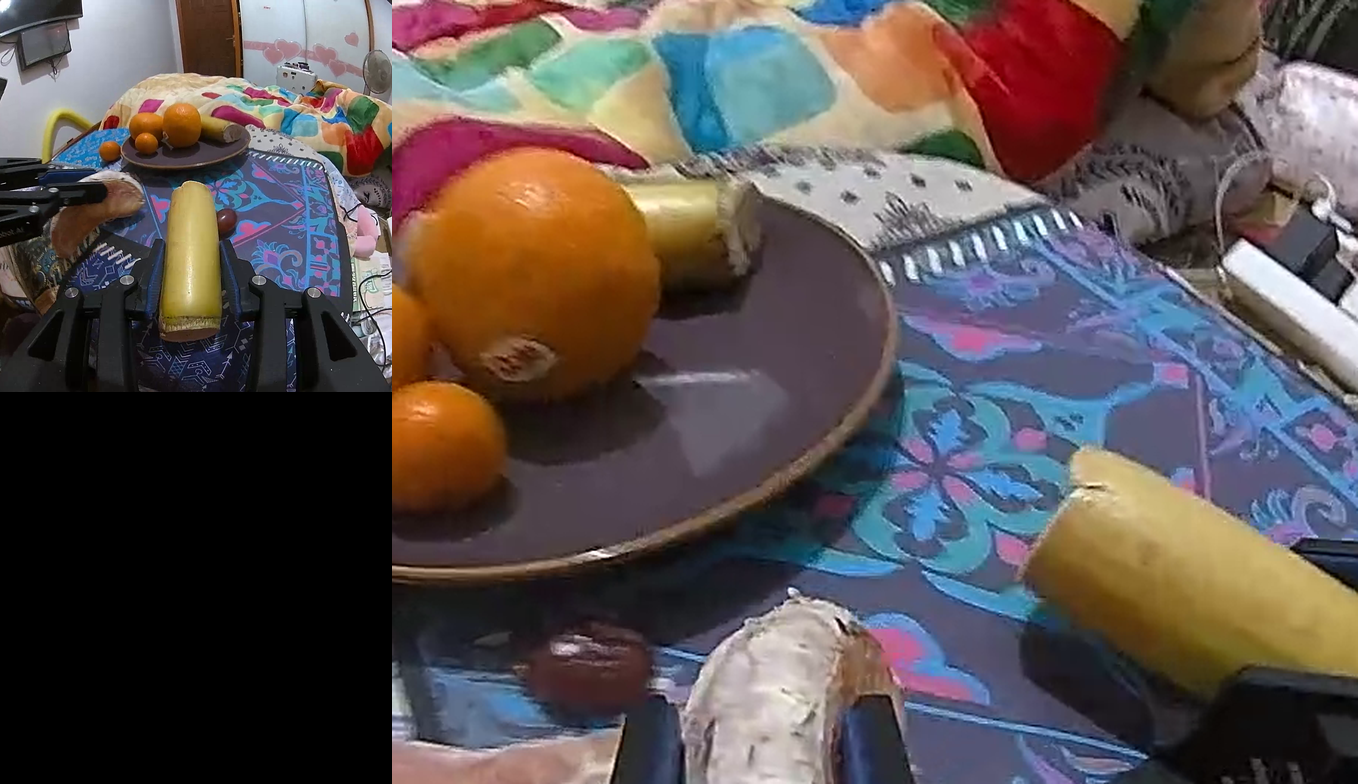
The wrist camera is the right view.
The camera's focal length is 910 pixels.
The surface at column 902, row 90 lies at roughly 59 centimeters from the camera.
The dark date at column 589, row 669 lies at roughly 17 centimeters from the camera.
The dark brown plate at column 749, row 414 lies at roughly 23 centimeters from the camera.
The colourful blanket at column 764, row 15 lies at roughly 67 centimeters from the camera.
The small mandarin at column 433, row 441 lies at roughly 18 centimeters from the camera.
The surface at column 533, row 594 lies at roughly 19 centimeters from the camera.
